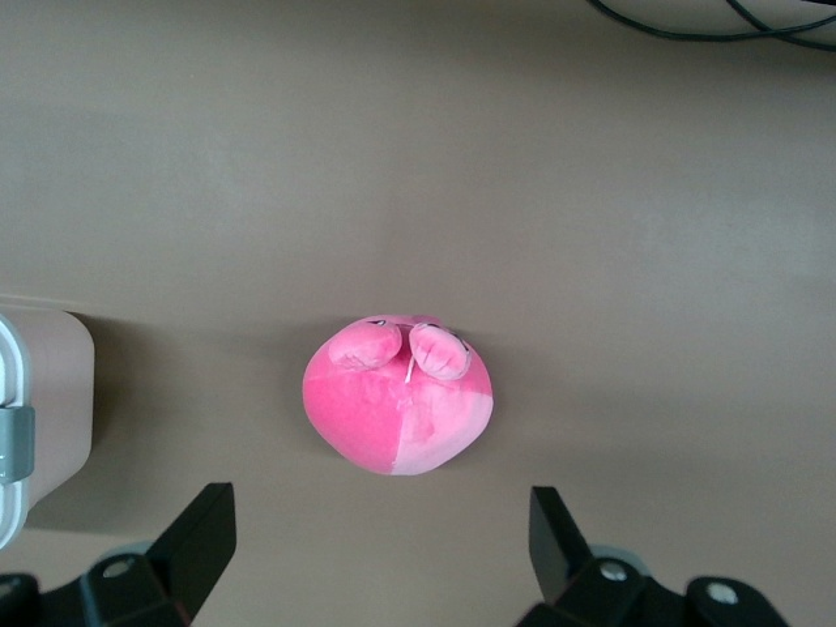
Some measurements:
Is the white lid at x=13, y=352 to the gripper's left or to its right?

left

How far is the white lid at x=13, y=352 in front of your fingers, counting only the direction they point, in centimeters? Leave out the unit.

26.7

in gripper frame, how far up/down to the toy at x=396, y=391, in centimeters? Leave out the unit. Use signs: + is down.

3.6

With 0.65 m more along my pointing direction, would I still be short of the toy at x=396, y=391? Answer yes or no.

No.

